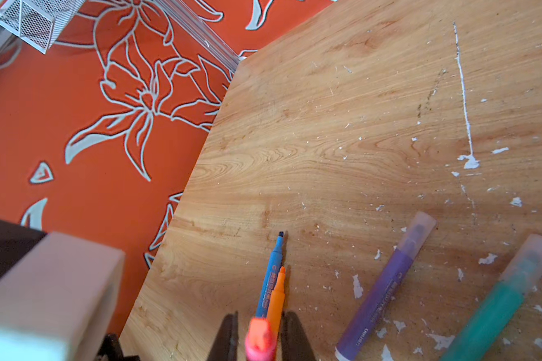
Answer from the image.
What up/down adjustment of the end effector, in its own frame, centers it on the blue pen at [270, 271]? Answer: down 6.3 inches
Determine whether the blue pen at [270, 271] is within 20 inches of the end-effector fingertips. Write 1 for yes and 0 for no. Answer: 1
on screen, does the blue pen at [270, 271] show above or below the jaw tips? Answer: above
